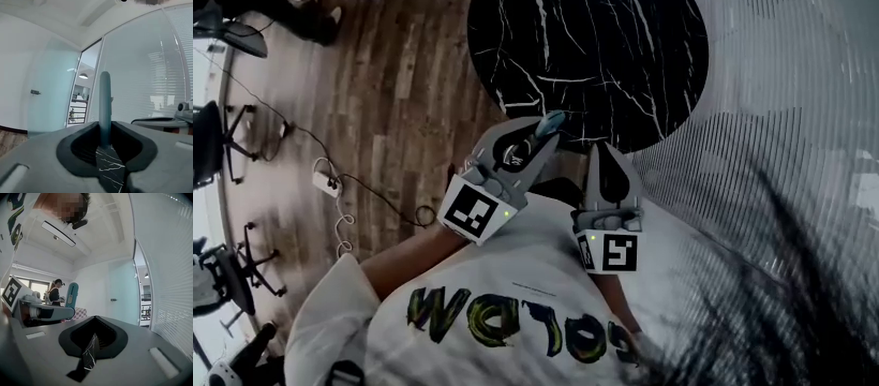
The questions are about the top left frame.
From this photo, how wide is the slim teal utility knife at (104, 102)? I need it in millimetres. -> 17 mm
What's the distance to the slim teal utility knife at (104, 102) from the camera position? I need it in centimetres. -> 10.7 cm
